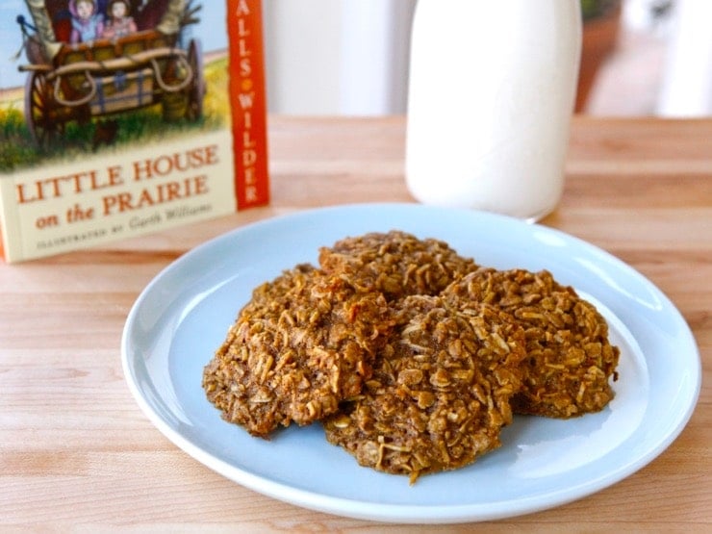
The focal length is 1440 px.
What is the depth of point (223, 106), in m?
0.695
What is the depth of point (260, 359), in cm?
53.6
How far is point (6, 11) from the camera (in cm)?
61.7
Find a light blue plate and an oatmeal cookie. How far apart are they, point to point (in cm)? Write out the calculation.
Light blue plate: pixel (329, 469), depth ≈ 51.9 cm
Oatmeal cookie: pixel (433, 390), depth ≈ 51.8 cm
Gap in the image plane ≈ 4.7 cm
Depth gap = 51.9 - 51.8 = 0.1 cm
Distance = √(gap in the image plane² + depth gap²) = √(4.7² + 0.1²) = 4.7 cm
